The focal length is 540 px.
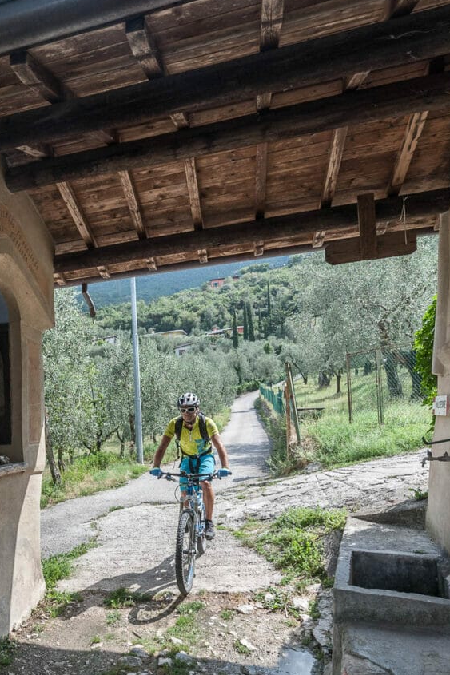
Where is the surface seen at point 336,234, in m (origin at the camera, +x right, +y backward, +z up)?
(1.23, -6.04, 1.14)

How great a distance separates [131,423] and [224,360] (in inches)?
1085

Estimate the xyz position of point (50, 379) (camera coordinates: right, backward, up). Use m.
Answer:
(-5.33, -16.23, -1.29)

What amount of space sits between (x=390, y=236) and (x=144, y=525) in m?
5.80

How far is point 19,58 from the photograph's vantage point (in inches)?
104

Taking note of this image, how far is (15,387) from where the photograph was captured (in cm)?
497

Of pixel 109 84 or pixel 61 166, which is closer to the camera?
pixel 109 84

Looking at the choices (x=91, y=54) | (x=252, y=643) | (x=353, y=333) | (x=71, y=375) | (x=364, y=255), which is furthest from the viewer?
(x=353, y=333)

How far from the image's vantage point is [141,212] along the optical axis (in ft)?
18.1

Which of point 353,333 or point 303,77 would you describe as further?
point 353,333

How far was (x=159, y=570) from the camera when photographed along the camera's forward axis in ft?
19.9

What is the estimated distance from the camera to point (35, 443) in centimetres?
521

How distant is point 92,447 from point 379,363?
44.4ft

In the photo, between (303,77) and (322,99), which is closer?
(303,77)

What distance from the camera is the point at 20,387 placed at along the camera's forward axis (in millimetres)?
4983

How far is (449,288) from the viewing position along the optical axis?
494cm

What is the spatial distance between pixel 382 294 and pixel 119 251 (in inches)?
659

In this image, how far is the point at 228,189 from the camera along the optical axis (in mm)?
5195

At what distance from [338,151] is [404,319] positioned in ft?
55.3

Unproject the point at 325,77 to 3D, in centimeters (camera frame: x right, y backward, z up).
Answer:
(56, -301, 144)

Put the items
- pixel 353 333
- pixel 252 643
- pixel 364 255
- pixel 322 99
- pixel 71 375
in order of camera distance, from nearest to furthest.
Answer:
pixel 322 99 → pixel 252 643 → pixel 364 255 → pixel 71 375 → pixel 353 333

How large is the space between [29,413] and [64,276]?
202cm

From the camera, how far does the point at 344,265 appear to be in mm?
23616
